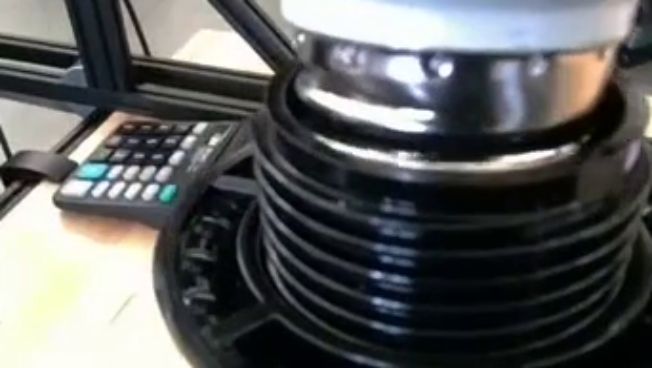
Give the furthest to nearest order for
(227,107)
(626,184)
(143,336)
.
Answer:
(227,107) > (143,336) > (626,184)

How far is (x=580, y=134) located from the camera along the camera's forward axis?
0.202 feet

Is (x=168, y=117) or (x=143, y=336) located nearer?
(x=143, y=336)

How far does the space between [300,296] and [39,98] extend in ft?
1.854

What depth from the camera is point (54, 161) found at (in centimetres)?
48.1

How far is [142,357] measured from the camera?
13.76 inches

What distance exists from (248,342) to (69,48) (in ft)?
1.924

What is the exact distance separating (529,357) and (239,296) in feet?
0.115

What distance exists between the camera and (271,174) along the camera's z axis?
0.217 feet

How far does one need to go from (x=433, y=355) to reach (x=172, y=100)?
19.45 inches

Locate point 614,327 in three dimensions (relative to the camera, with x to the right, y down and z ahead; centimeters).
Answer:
(3.2, 1.6, 6.5)

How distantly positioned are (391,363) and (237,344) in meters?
0.017

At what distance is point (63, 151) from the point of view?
1.647 ft

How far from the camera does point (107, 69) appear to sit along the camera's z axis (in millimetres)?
531

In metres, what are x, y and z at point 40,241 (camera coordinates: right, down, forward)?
(-0.197, 0.040, 0.429)

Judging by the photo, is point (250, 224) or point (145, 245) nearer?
point (250, 224)

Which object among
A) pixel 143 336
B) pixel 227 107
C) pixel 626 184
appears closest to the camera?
pixel 626 184

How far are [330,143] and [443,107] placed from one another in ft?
0.038

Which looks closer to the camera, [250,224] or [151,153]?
[250,224]

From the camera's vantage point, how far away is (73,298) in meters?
0.386

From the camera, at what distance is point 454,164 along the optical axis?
5.8cm

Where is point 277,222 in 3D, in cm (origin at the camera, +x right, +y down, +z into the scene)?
(-0.5, 0.4, 6.9)

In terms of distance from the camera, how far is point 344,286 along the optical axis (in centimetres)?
6.4
